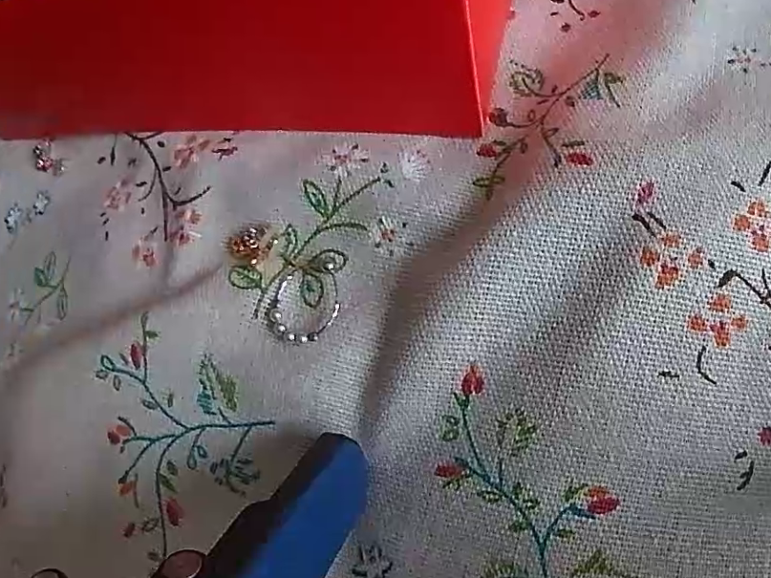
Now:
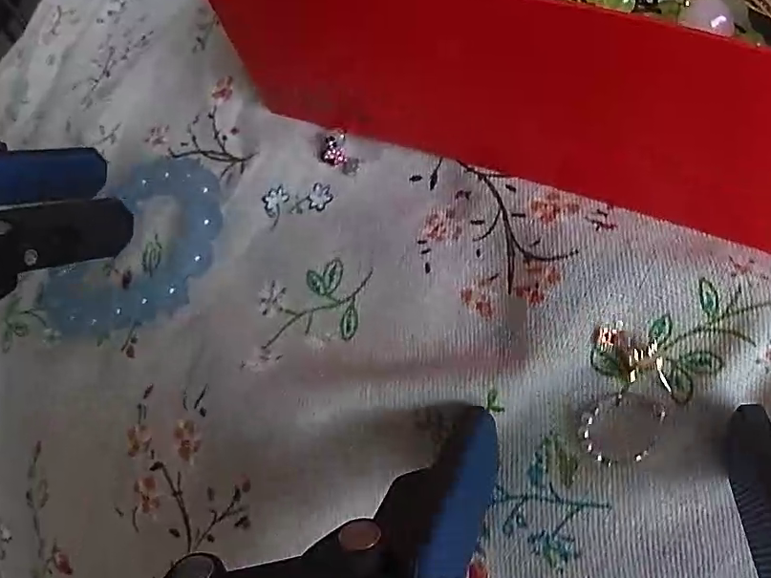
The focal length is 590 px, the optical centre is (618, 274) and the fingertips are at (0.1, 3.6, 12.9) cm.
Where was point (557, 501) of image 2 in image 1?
[229, 425]
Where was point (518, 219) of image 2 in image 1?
[166, 171]
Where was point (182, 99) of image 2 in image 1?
out of view
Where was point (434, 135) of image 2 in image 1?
[110, 116]
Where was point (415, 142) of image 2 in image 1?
[101, 128]
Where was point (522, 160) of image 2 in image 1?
[171, 115]
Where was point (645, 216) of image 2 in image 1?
[265, 131]
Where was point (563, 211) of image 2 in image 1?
[196, 151]
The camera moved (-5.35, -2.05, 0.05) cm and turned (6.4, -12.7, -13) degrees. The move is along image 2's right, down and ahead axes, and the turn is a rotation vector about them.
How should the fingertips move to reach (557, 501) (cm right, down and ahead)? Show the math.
Match in image 1: (229, 425)
Lens distortion: too large to triangulate
Estimated depth ~ 11.1 cm
Right of the camera ~ -1.2 cm
Down from the camera ~ 4.5 cm
Offset = (right, down, depth) - fingertips = (-1.2, 4.5, 11.1) - (0.1, 3.6, 12.9) = (-1.3, 0.9, -1.8) cm
Between the fingers? yes
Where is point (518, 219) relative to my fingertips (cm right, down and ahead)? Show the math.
Match in image 1: (166, 171)
Lens distortion: too large to triangulate
Estimated depth ~ 13.9 cm
Right of the camera = (x - centre x) * depth / focal length = (518 - 618) * 13.9 / 590 = -2.4 cm
Down from the camera = (y - centre y) * depth / focal length = (219 - 274) * 13.9 / 590 = -1.3 cm
Offset = (right, down, depth) - fingertips = (-2.4, -1.3, 13.9) - (0.1, 3.6, 12.9) = (-2.5, -4.9, 1.0) cm
Between the fingers? no
